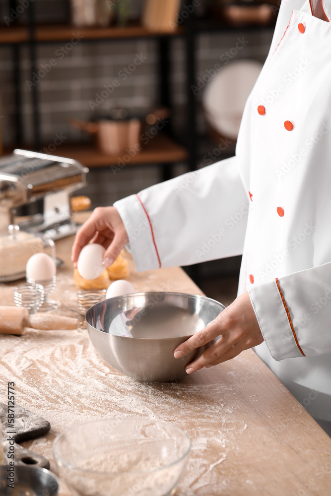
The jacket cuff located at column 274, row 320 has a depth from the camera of 114 centimetres.
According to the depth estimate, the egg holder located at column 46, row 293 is 146 centimetres from the camera.
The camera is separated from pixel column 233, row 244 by 149 centimetres.
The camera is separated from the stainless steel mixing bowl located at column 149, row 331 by 127 centimetres.
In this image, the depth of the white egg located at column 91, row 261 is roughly 145 centimetres.
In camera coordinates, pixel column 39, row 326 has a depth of 132 centimetres.
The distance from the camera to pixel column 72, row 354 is 128 centimetres.
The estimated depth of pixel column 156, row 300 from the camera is 129 centimetres.
